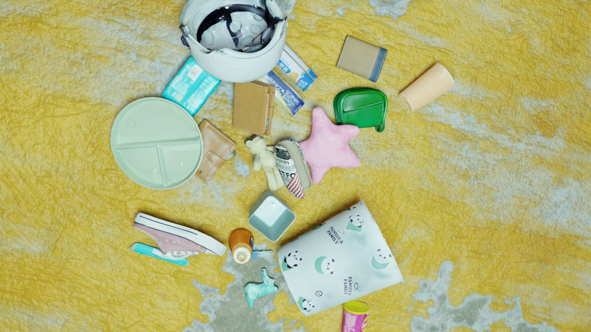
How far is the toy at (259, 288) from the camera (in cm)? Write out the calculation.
Opposite edges: (246, 299), (274, 279)
Actual span ≈ 9.2 cm
Apparent span = √((274 - 246)² + (299 - 279)²) = 34 px
Focal length ≈ 420 px
Depth = focal length × actual span / apparent span = 420 × 9.2 / 34 = 113.6 cm
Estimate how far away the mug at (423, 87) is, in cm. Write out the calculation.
Opposite edges: (403, 104), (448, 72)
Actual span ≈ 14.4 cm
Apparent span = √((448 - 403)² + (104 - 72)²) = 55 px
Depth = focal length × actual span / apparent span = 420 × 14.4 / 55 = 110.0 cm
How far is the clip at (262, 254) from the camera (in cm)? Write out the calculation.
Opposite edges: (251, 254), (272, 254)
Actual span ≈ 5.7 cm
Apparent span = 272 - 251 = 21 px
Depth = focal length × actual span / apparent span = 420 × 5.7 / 21 = 114.0 cm
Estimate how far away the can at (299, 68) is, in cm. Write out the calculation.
Opposite edges: (281, 54), (311, 84)
Actual span ≈ 10.5 cm
Apparent span = √((311 - 281)² + (84 - 54)²) = 42 px
Depth = focal length × actual span / apparent span = 420 × 10.5 / 42 = 105.0 cm
